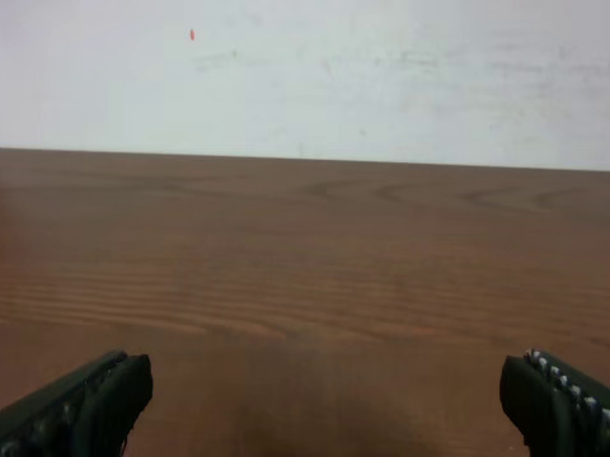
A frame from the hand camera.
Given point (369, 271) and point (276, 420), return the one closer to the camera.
point (276, 420)
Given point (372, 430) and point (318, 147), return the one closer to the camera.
point (372, 430)
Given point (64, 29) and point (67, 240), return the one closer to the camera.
point (67, 240)
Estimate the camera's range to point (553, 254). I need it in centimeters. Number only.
41.0
